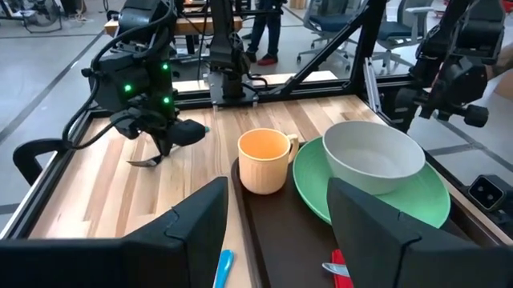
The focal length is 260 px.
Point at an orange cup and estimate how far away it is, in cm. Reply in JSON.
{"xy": [268, 147], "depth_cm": 46.6}
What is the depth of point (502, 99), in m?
2.614
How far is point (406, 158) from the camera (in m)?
0.474
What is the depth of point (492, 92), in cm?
274.2
